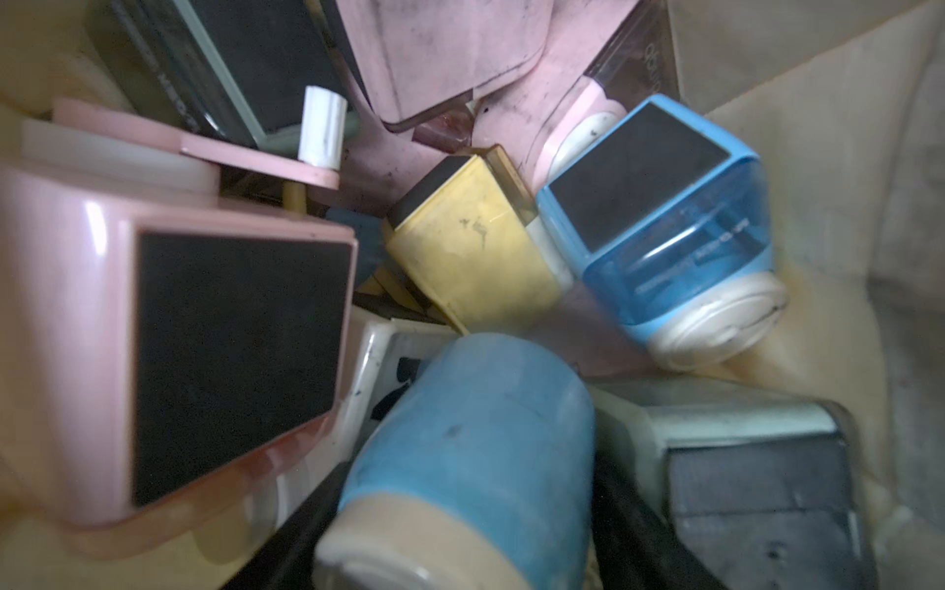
Along the direction of approach, how far does the blue pencil sharpener near column 654, row 210 lie ahead of the tips? Answer in a sentence. Moving straight along its axis, the tool tip reaches the level of the blue pencil sharpener near column 654, row 210 after 3.5cm.
What is the vertical displacement of the blue pencil sharpener near column 654, row 210 from the gripper axis in the gripper's own frame? Answer in a sentence. Aligning the fingers with the blue pencil sharpener near column 654, row 210, as seen in the wrist camera, takes a vertical move of 6.5cm up.
Is the blue pencil sharpener near column 654, row 210 found on the right side of the jaws from the camera's view? Yes or no? Yes.
